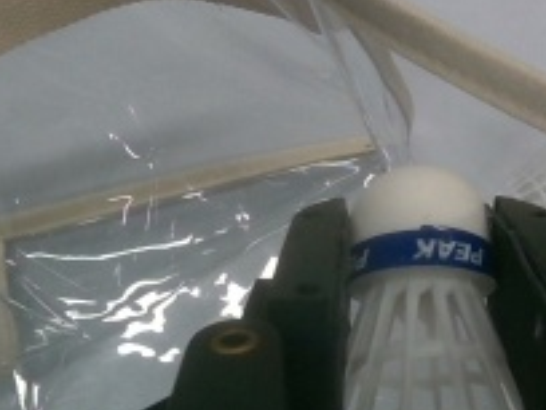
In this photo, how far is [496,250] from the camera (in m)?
0.093

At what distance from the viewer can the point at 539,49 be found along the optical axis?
0.345 metres

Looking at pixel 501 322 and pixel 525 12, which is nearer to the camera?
pixel 501 322

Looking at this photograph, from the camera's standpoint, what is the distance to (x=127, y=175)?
29.1cm

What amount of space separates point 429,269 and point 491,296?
1.2 centimetres

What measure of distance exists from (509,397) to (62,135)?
0.853 feet

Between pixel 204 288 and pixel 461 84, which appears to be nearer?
pixel 461 84

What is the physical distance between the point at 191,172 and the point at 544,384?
0.777 feet

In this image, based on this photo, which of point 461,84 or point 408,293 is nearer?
point 408,293

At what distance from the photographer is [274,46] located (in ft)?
1.057

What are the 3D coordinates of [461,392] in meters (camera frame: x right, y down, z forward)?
(0.026, 0.026, 0.077)

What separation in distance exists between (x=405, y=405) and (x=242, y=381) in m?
0.025

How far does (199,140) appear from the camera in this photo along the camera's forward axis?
0.300m

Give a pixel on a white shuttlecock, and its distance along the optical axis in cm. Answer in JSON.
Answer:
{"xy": [421, 333], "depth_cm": 8.5}

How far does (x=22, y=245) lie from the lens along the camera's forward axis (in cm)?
27.3

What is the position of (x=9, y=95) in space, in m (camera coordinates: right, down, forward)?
(-0.123, -0.052, 0.298)

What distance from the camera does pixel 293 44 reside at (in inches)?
12.75

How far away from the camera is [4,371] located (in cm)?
24.8
